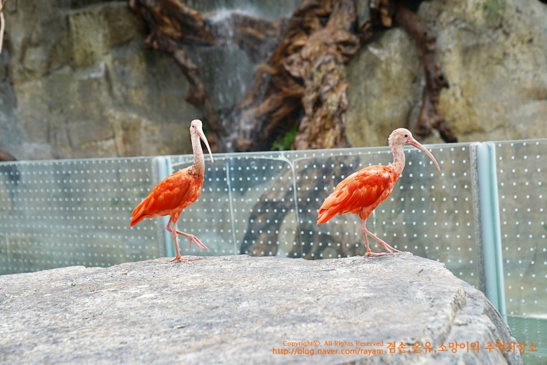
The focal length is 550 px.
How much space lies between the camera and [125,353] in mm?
1884

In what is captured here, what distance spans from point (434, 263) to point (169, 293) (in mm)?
1279

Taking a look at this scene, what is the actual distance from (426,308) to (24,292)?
1994 mm

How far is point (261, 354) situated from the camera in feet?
5.79

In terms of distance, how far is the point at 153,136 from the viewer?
8.49m

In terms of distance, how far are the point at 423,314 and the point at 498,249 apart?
6.56ft

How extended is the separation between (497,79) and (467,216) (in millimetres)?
3318

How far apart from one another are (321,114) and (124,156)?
3449mm

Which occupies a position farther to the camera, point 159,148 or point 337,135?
point 159,148

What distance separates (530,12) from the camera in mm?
6332

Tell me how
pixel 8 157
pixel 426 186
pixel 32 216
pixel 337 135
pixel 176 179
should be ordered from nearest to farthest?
pixel 176 179
pixel 426 186
pixel 32 216
pixel 337 135
pixel 8 157

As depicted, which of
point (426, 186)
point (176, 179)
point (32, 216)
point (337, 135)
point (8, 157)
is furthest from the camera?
point (8, 157)

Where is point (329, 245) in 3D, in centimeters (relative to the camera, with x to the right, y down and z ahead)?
(41, 46, 406)

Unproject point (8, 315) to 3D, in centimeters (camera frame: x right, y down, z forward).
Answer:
(-116, 58, 242)

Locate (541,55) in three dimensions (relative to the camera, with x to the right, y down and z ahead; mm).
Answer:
(3052, -1444, 6320)

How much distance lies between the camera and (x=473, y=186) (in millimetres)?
3734

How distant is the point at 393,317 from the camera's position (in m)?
1.95

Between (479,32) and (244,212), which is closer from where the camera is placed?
(244,212)

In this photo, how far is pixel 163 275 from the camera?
2939 mm

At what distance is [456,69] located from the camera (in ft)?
21.9

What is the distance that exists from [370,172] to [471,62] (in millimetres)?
4400

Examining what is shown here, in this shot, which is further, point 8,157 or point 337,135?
point 8,157

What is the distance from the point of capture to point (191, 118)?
8.58 metres
